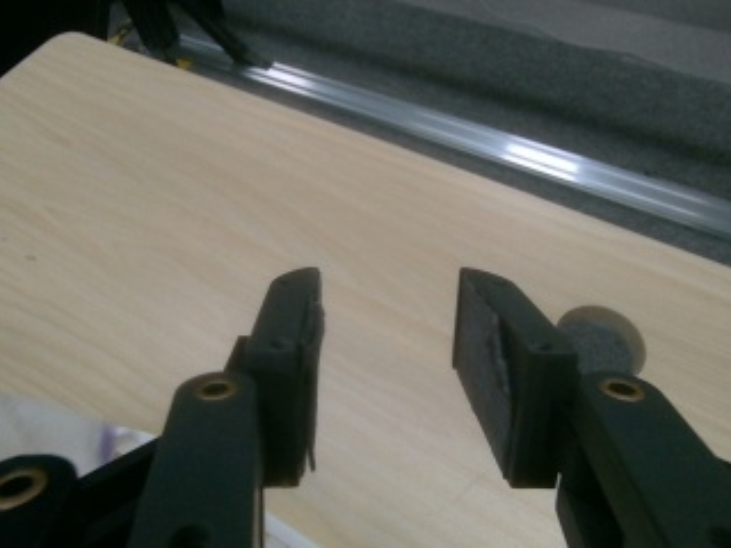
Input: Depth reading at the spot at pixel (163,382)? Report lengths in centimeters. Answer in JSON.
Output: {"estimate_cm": 29.1}
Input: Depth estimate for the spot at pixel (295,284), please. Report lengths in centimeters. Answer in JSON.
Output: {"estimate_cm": 9.1}
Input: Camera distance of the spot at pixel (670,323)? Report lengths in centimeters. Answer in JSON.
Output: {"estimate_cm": 29.0}
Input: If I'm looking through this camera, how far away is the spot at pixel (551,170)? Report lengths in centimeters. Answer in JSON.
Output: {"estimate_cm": 109.1}
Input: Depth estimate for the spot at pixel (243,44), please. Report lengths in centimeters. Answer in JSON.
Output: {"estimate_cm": 132.7}
